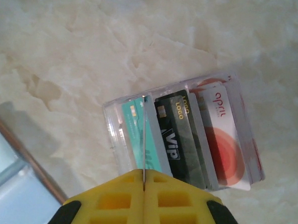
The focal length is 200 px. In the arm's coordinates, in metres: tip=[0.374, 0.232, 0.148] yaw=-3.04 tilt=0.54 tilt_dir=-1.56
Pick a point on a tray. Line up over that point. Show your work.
Tray: pixel (112, 121)
Where the gripper would land: (135, 148)
Offset right in the picture ≈ -0.025 m
Offset up in the picture ≈ 0.029 m
Picture right, in the arm's axes = (cos(yaw), sin(yaw)) = (cos(-3.04), sin(-3.04)) = (-0.995, -0.101)
Picture up, in the arm's axes = (-sin(yaw), cos(yaw)) = (0.101, -0.995)
Move = offset right × picture right + offset up × picture up = -0.025 × (-0.995, -0.101) + 0.029 × (0.101, -0.995) = (0.028, -0.026) m
New position = tip + move = (0.374, 0.232) + (0.028, -0.026) = (0.402, 0.206) m
Distance to move = √(0.028² + (-0.026)²) = 0.038 m
Already lined up (within 0.02 m)? 0.038 ≥ 0.02, so no
